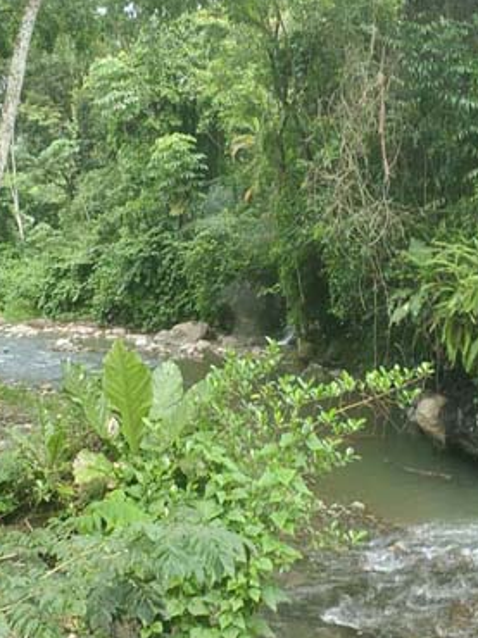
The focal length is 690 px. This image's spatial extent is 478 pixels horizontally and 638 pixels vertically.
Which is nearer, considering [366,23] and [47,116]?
[366,23]

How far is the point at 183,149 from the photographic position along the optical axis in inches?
636

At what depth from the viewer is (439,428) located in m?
7.45

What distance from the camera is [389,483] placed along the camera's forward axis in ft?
21.9

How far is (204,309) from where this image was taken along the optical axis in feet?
48.7

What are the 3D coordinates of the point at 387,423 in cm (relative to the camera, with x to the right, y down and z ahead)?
(171, 118, 811)

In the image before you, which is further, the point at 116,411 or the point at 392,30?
the point at 392,30

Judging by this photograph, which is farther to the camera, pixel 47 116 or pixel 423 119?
pixel 47 116

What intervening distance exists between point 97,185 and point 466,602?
1839 cm

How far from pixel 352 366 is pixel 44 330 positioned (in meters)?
9.74

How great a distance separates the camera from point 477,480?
6708mm

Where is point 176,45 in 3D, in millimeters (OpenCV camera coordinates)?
(-1413, -6222, 15347)

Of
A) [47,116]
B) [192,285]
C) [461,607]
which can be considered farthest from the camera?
[47,116]

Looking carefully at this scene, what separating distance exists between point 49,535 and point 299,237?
309 inches

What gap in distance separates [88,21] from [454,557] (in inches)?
258

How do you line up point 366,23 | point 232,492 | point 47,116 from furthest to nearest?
point 47,116 → point 366,23 → point 232,492

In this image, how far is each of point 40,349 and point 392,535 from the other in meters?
10.5

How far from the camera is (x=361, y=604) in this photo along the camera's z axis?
4.54 metres

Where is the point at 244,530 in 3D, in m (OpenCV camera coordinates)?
(0.02, 0.88, 2.99)

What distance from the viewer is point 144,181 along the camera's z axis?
18.1 meters

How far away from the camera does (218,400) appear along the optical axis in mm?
4319

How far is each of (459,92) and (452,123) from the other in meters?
0.36

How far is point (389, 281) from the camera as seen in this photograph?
845cm
